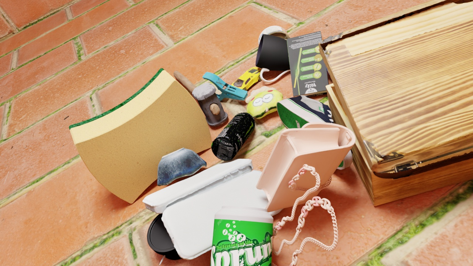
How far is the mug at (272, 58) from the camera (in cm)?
86.6
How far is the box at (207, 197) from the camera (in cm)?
59.7
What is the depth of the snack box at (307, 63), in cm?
79.0
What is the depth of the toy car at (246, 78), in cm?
89.1
